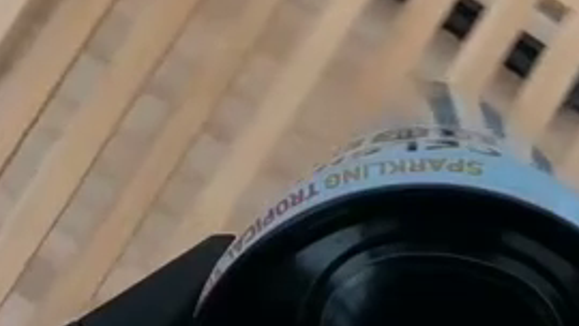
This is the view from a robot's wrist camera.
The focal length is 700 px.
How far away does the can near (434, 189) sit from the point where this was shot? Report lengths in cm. 7.4 cm
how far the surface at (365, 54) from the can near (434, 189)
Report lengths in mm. 196 mm
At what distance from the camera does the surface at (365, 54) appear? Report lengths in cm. 26.5 cm
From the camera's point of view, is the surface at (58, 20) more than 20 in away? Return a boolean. false
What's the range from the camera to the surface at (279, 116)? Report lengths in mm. 259 mm
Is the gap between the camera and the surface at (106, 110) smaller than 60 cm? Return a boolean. true
